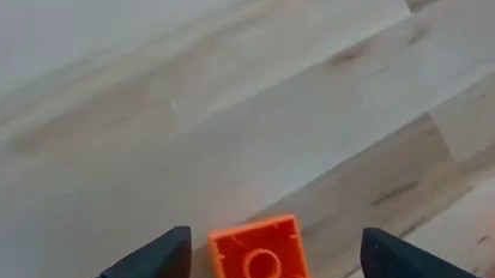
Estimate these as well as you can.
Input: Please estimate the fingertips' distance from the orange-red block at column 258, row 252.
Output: roughly 1.1 in
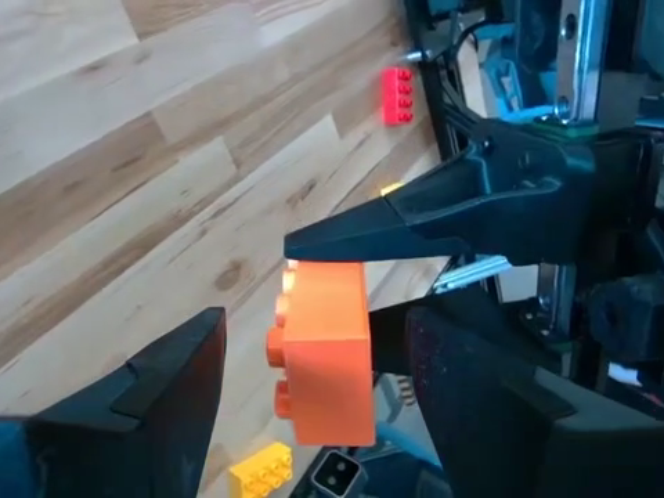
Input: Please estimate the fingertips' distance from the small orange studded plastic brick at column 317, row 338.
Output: roughly 0.4 in
